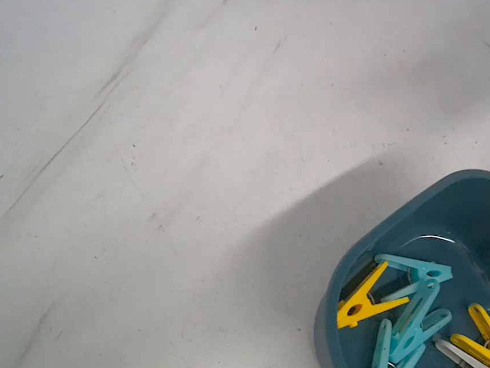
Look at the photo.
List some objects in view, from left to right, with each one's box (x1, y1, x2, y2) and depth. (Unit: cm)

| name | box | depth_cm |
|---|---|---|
| yellow clothespin | [337, 262, 409, 328] | 24.7 |
| light blue clothespin | [375, 254, 453, 302] | 26.2 |
| light blue clothespin | [388, 278, 452, 364] | 24.5 |

